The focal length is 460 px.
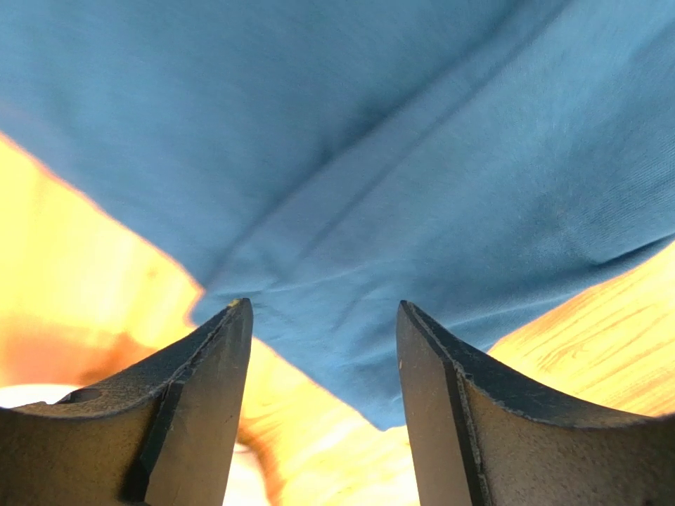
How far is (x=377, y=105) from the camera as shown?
0.15 m

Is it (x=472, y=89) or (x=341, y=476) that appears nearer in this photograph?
(x=472, y=89)

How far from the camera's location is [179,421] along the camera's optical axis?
7.7 centimetres

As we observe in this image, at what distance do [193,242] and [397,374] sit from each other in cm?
11.5

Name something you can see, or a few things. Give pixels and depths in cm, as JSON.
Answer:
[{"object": "blue t-shirt", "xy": [368, 179], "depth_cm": 16.8}]

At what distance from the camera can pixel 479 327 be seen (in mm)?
192

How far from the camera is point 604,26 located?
0.13 meters

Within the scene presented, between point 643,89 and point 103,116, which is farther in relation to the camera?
point 103,116

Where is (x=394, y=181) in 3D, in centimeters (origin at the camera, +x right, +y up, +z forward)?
(2.1, 2.6, 16.7)

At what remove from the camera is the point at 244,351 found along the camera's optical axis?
136 mm

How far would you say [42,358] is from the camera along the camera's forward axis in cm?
28.4

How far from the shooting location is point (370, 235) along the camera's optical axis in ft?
0.59

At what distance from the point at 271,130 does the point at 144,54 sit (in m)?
0.05

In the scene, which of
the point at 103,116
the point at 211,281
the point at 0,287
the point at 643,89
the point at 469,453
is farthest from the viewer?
the point at 0,287

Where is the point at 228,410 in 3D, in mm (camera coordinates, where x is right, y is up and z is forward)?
(-28, -40, 115)

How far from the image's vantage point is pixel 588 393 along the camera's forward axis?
20.1 centimetres

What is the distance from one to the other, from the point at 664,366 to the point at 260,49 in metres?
0.20

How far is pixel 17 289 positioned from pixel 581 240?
283mm
